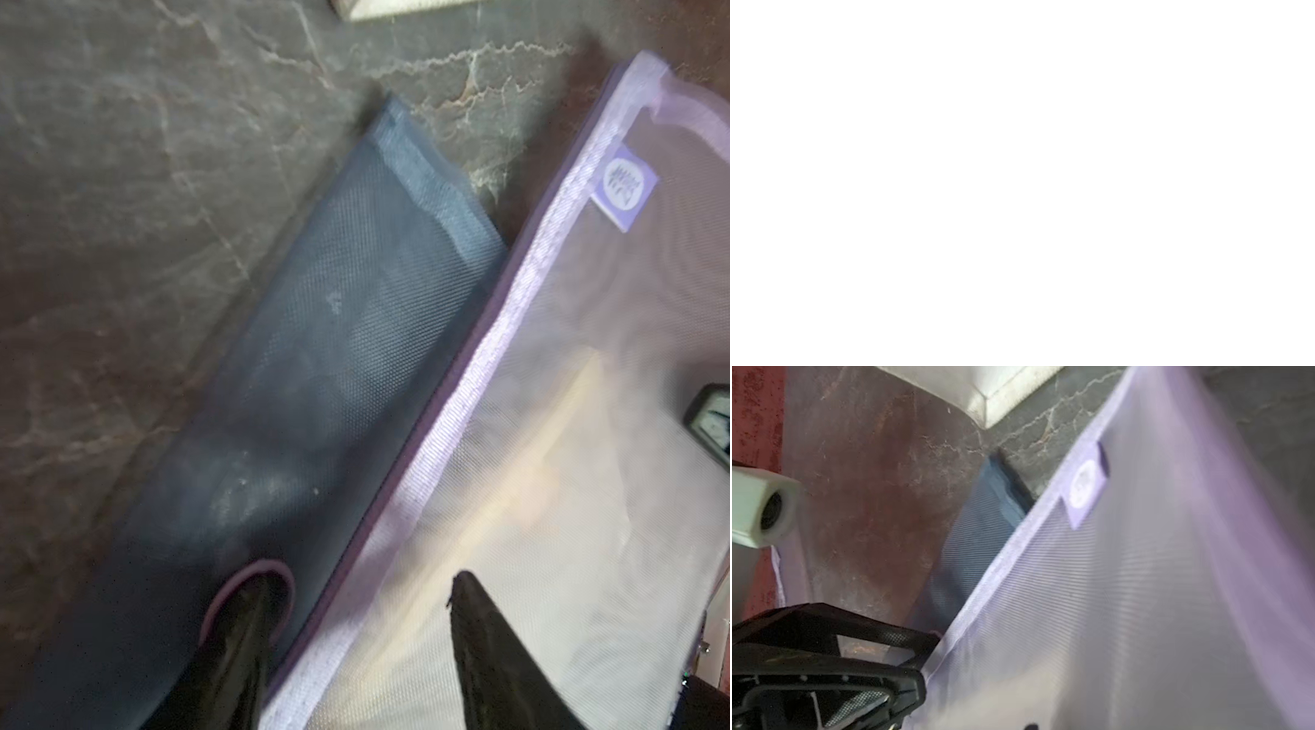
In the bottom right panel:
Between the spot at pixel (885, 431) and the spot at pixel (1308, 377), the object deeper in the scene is the spot at pixel (885, 431).
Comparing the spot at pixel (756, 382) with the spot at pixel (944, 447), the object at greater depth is the spot at pixel (756, 382).
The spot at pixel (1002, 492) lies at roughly 17.9 cm from the camera.
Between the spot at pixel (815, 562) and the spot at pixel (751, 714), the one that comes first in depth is the spot at pixel (751, 714).
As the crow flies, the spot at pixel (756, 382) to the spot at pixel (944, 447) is 57.5 cm.
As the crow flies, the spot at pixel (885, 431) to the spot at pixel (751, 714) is 20.1 cm.
